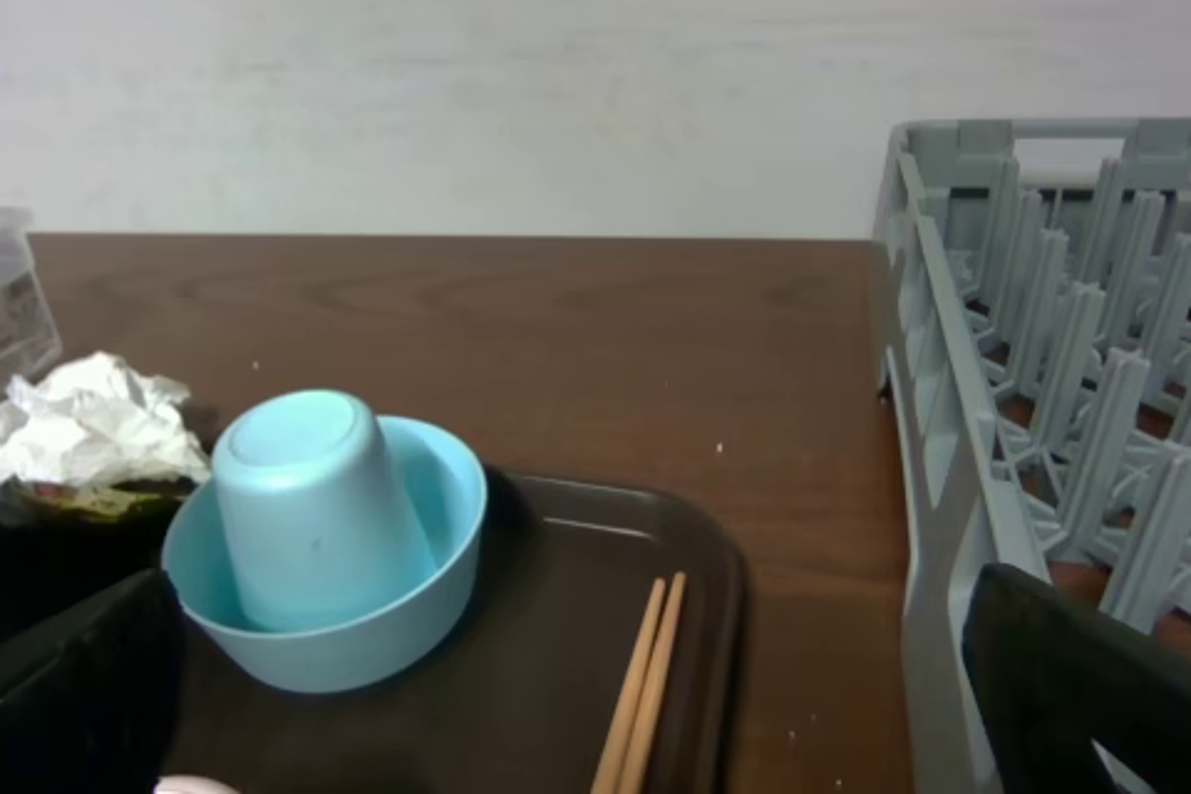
For the pale blue-white cup, the width is 6.1cm.
